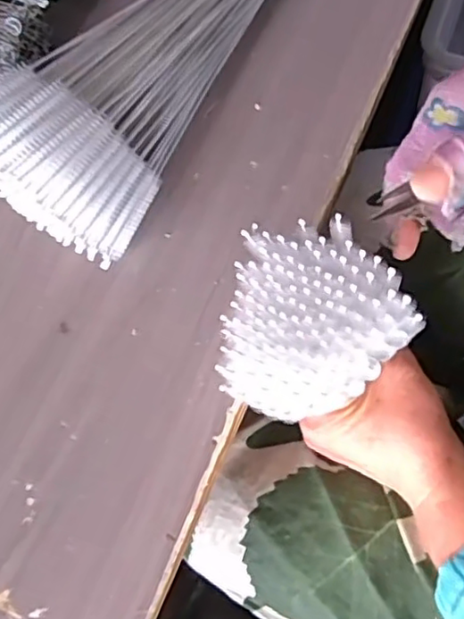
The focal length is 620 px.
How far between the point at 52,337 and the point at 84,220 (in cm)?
7.4

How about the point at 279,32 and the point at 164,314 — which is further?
the point at 279,32

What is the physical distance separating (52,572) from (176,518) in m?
0.06

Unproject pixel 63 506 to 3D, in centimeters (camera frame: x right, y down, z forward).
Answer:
(-8.3, 9.7, 32.6)

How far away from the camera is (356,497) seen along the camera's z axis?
1.263 ft

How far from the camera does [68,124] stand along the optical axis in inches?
11.98

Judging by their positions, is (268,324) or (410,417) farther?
(410,417)

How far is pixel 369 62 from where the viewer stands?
1.235 ft

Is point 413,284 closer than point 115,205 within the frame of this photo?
No

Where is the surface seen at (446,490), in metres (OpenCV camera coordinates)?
(0.111, 0.092, 0.328)

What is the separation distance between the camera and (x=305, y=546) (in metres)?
0.38

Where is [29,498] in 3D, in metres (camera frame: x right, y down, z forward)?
(-0.101, 0.093, 0.328)

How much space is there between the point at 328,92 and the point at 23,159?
19.0cm

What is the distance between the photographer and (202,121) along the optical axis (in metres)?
0.38

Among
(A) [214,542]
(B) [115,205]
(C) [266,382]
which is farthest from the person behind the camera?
(A) [214,542]

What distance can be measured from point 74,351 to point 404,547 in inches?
8.63

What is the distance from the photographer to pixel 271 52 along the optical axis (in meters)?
0.39

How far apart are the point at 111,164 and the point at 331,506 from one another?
23.7 centimetres

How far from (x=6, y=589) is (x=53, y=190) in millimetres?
191

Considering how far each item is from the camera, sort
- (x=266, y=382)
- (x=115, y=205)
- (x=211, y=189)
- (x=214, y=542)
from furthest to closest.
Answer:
(x=214, y=542)
(x=211, y=189)
(x=115, y=205)
(x=266, y=382)

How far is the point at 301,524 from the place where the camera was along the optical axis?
38.5 cm

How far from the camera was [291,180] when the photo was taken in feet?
1.18

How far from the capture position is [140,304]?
13.64 inches
